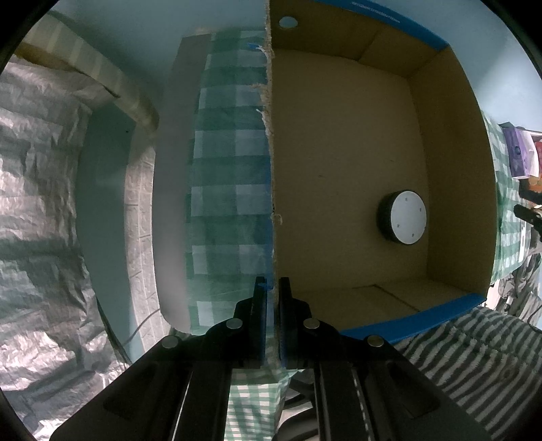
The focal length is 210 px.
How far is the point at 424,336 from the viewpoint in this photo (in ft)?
0.684

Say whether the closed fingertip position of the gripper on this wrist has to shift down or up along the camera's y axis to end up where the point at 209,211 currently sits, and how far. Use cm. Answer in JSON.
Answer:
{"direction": "up", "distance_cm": 5.1}

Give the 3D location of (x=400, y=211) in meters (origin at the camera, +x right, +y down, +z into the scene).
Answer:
(0.126, -0.017, 0.173)

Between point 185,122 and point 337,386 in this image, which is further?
point 185,122

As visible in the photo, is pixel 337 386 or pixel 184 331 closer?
pixel 337 386

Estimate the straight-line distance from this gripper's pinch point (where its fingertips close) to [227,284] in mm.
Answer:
83

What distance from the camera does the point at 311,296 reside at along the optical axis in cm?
18.2

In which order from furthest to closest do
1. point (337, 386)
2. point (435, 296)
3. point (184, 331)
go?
point (184, 331), point (435, 296), point (337, 386)

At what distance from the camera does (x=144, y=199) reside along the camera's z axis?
520 mm

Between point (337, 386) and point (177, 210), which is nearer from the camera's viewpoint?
point (337, 386)

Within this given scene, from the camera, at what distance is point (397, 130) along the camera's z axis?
0.612ft

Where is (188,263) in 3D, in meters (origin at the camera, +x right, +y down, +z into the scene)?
(-0.083, 0.035, 0.197)

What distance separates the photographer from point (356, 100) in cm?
18.1

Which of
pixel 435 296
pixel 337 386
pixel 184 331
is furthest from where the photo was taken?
pixel 184 331

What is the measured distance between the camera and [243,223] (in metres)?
0.195

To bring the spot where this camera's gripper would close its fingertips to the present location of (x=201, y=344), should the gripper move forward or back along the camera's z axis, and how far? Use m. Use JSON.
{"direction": "back", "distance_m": 0.065}

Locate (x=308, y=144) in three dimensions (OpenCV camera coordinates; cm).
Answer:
(3.5, -7.9, 18.1)

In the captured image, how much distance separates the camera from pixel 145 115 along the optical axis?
27.5 centimetres

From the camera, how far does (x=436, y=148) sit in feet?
0.582

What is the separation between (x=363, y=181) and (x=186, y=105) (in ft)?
0.670

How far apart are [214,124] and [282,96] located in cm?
7.5

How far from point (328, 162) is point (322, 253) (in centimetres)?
8.5

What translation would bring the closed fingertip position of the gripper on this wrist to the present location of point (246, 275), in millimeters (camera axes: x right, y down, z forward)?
(-23, 11, 68)

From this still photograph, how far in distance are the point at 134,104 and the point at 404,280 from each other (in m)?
0.450

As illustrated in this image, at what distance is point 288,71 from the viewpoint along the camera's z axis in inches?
6.90

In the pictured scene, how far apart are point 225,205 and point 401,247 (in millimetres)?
189

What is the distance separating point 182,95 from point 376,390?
0.280 m
